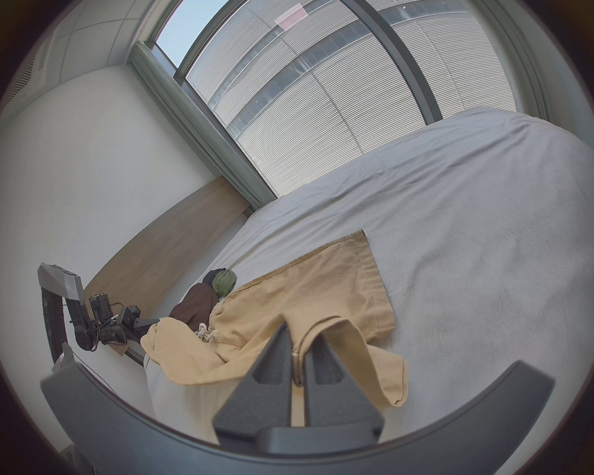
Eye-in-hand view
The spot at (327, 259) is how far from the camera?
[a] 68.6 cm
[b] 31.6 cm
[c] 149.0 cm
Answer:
[b]
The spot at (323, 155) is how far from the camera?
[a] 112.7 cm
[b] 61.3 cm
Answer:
[a]
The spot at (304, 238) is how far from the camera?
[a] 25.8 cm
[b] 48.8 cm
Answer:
[b]
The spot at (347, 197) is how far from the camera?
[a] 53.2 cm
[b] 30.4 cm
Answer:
[a]
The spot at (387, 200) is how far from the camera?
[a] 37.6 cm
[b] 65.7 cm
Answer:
[a]
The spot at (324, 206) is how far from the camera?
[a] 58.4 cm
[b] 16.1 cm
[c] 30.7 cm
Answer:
[a]
